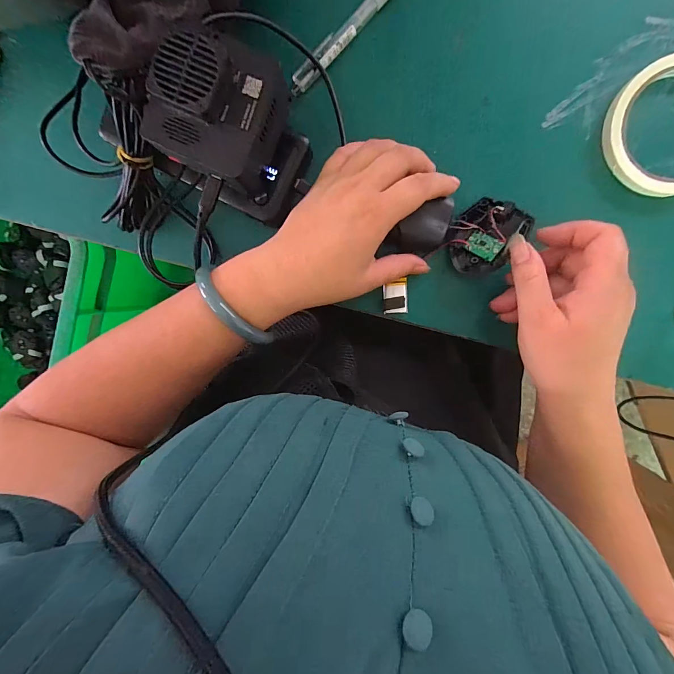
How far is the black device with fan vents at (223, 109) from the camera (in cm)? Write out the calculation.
Edge pixels: (148, 73), (284, 131)
Physical size ≈ 10.2 cm
Apparent size = √((284 - 148)² + (131 - 73)²) = 148 px
Focal length ≈ 340 px
Depth = focal length · physical size / apparent size = 340 · 10.2 / 148 = 23.4 cm
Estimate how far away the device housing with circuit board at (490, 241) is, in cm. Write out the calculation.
Edge pixels: (448, 234), (529, 234)
Physical size ≈ 6.5 cm
Apparent size = 529 - 448 = 81 px
Depth = focal length · physical size / apparent size = 340 · 6.5 / 81 = 27.3 cm
